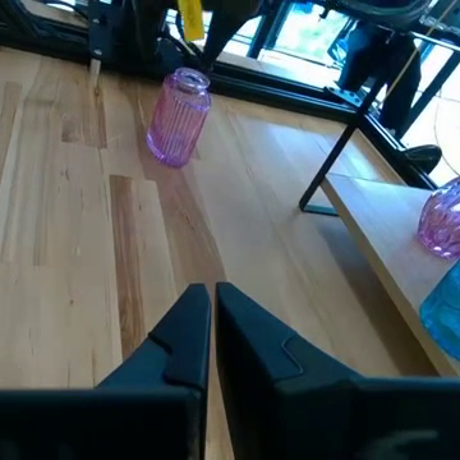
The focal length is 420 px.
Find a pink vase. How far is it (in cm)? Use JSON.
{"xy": [184, 102], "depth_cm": 38.0}
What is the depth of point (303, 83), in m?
0.66
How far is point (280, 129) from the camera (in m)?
0.56
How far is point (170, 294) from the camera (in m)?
0.30
